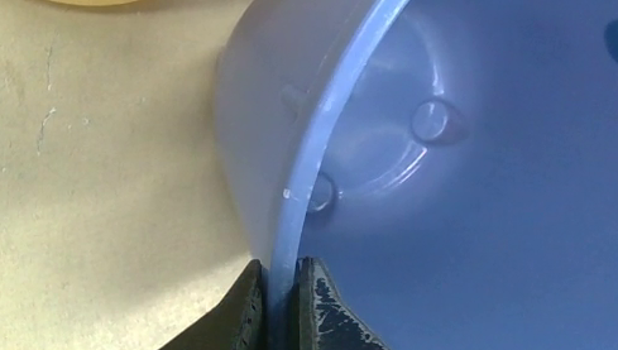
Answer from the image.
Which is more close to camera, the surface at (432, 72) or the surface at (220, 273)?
surface at (432, 72)
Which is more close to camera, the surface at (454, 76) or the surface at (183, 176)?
surface at (454, 76)
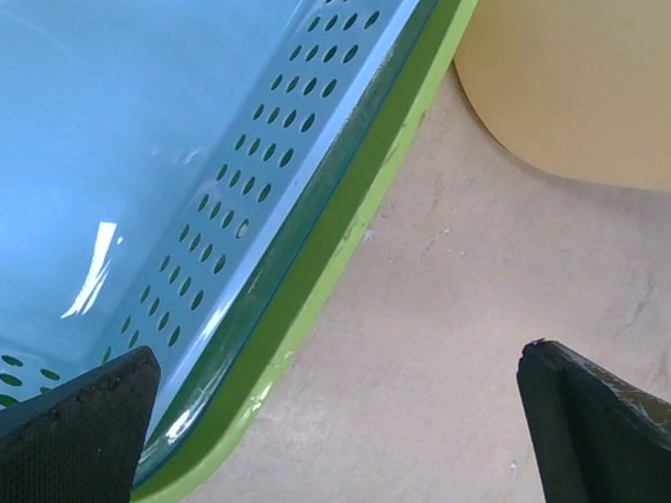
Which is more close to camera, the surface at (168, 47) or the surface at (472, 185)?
surface at (168, 47)
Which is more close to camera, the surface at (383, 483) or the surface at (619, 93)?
surface at (619, 93)
